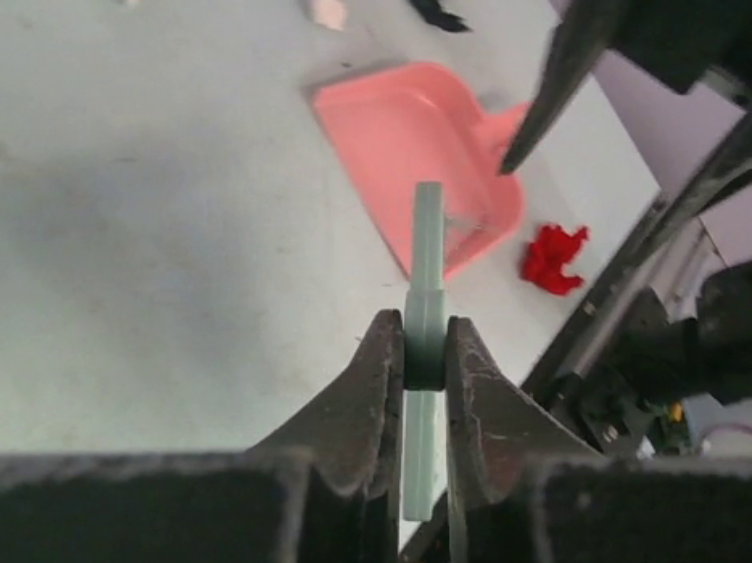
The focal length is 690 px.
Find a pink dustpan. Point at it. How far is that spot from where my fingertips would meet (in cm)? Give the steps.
Where the fingertips would meet: pixel (432, 328), depth ≈ 14.9 cm
Pink dustpan: pixel (409, 129), depth ≈ 49.8 cm
Forward = object depth − fingertip depth = 49.8 − 14.9 = 34.9 cm
Right of the fingertips ≈ -2.0 cm
Down from the fingertips ≈ -10.1 cm
Distance = √(forward² + right² + down²) = √(34.9² + (-2.0)² + (-10.1)²) = 36.4 cm
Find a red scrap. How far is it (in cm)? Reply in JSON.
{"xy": [557, 246], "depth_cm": 54.9}
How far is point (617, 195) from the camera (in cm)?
69.8
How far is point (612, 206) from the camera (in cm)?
68.0
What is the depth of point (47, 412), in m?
0.27
